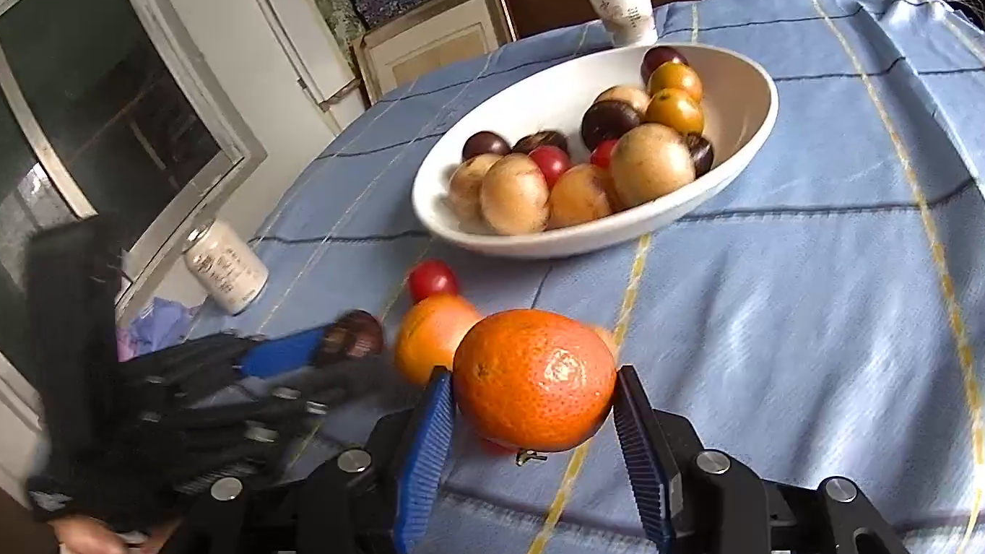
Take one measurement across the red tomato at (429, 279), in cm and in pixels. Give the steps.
Actual size: about 2.8 cm
Opposite edges: (407, 284), (454, 274)
Size in the image = sqrt((454 - 407)^2 + (284 - 274)^2) = 48 px
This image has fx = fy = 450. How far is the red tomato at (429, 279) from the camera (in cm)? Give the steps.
Distance = focal length * actual size / size in the image = 450 * 2.8 / 48 = 26.2 cm
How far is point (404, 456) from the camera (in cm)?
7.7
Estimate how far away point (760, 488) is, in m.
0.064
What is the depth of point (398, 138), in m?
0.536
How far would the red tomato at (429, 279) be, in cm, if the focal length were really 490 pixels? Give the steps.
Distance = focal length * actual size / size in the image = 490 * 2.8 / 48 = 28.6 cm
